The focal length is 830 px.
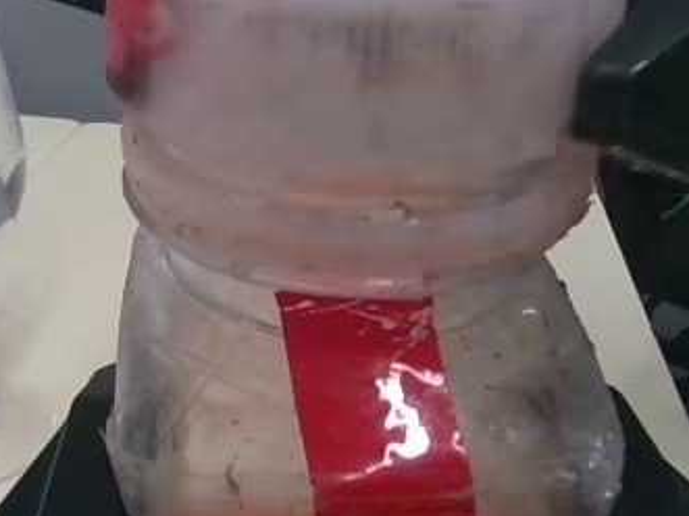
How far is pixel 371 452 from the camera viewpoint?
5.8 centimetres

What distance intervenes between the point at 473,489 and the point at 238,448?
1.7 centimetres

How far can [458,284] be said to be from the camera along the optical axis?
0.202 ft

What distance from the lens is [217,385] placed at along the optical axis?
61 mm

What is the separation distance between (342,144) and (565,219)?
19 mm

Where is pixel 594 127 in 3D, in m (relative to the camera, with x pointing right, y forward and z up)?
(0.017, 0.058, 0.009)

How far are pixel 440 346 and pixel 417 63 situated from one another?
0.79 inches

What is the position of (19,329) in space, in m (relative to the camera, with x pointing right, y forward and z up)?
(-0.155, 0.381, -0.035)

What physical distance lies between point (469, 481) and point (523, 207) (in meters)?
0.020

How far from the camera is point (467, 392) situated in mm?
60

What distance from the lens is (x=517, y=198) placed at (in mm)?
61

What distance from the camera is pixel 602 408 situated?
67 millimetres

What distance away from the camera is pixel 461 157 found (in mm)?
58

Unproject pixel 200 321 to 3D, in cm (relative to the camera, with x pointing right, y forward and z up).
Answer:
(-1.1, 6.2, -0.5)

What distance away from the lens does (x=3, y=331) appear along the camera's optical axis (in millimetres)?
379

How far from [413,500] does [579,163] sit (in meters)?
0.027

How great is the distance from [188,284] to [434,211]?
0.063 feet

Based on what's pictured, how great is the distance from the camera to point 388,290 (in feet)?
0.197
